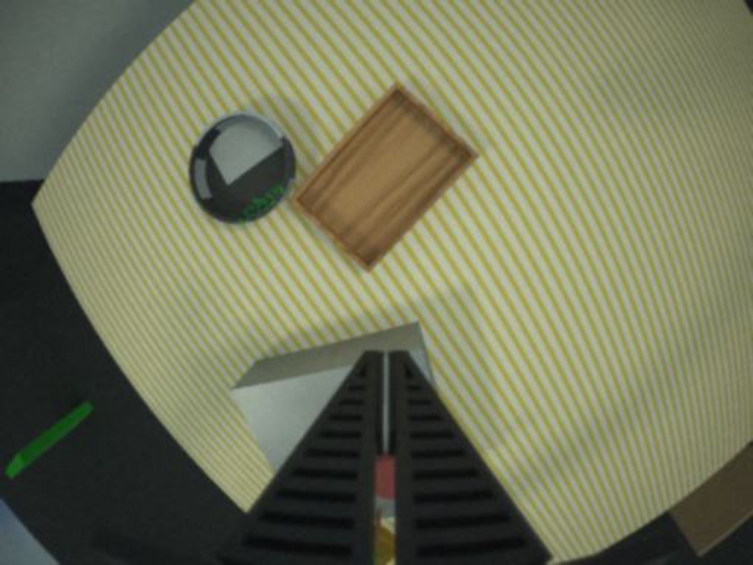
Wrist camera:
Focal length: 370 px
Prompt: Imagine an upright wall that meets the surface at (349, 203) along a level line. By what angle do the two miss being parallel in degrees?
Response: 90

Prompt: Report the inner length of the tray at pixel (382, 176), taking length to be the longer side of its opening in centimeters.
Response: 12

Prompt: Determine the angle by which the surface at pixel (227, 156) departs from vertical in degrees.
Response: 90

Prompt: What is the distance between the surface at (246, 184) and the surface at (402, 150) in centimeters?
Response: 14

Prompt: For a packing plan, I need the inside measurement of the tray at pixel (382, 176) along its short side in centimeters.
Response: 8

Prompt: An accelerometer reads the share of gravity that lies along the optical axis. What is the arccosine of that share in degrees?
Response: 14

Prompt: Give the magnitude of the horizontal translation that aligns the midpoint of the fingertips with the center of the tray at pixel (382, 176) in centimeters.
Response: 7

